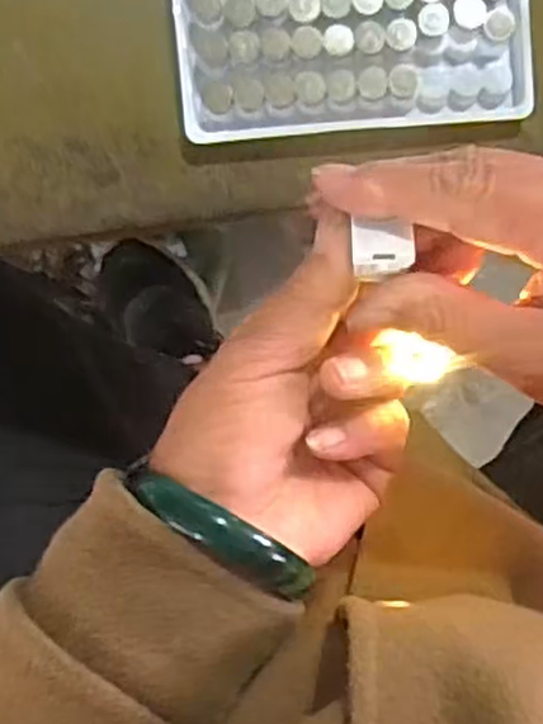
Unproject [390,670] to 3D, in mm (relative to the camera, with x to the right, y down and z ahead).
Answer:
(32, 83, 211)

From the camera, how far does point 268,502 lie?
0.257 metres

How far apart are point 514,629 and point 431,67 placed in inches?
8.20

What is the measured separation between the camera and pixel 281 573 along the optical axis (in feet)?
0.838

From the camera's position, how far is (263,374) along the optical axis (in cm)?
25.6

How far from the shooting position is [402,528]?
36.3 cm

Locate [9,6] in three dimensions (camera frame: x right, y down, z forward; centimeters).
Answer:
(-9.4, -12.7, 33.9)

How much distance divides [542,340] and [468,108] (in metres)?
0.118

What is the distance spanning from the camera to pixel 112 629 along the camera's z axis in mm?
243

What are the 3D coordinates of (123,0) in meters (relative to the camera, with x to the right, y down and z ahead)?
(-0.053, -0.131, 0.338)

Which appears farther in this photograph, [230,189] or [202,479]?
[230,189]

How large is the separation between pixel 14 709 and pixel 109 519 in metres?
0.062

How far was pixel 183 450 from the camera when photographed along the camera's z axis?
256 mm

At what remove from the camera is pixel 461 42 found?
32.0 cm

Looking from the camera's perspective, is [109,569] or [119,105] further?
[119,105]

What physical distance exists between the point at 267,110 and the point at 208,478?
5.88 inches

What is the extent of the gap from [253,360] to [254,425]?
0.021 m

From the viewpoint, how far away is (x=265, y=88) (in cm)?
32.5

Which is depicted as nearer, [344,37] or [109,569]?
[109,569]

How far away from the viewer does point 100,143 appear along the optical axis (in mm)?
335

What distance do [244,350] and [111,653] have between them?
0.329 ft
